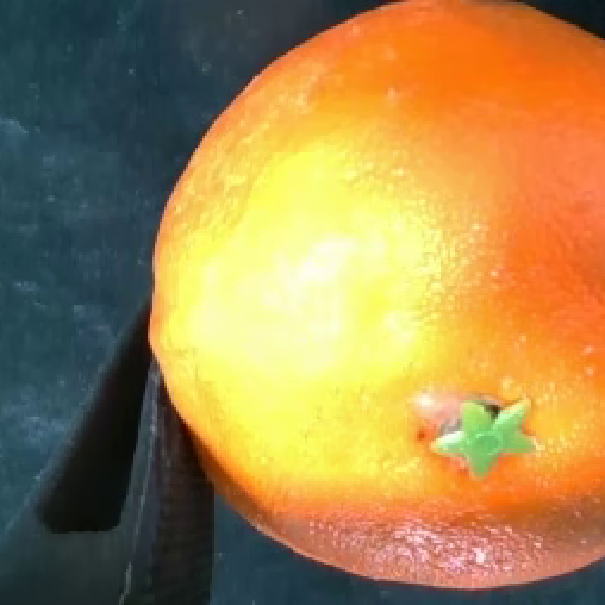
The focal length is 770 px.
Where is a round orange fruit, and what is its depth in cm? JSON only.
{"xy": [456, 298], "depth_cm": 7.1}
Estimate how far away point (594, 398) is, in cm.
7.6
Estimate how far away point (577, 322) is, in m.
0.073
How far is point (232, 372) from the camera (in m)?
0.078
